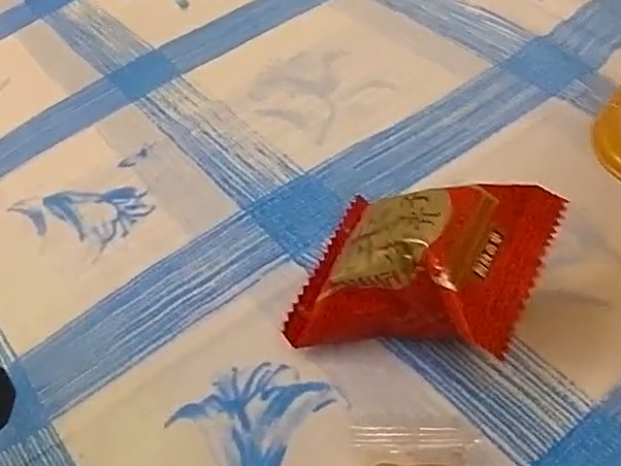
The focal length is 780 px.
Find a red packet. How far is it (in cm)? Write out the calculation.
Pixel: (430, 260)
Opposite edges: (421, 337), (428, 189)
Size in the image = √((428 − 421)² + (337 − 189)²) = 148 px
True size ≈ 3.6 cm
Depth = focal length × true size / size in the image = 780 × 3.6 / 148 = 19.0 cm
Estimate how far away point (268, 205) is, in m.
0.240
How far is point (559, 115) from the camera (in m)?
0.258
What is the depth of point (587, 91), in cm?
26.4
